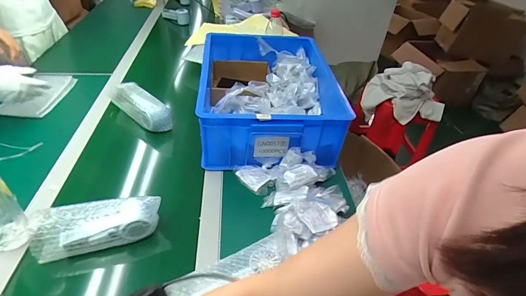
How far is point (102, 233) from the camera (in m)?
0.54
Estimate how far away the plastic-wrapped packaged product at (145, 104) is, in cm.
86.7
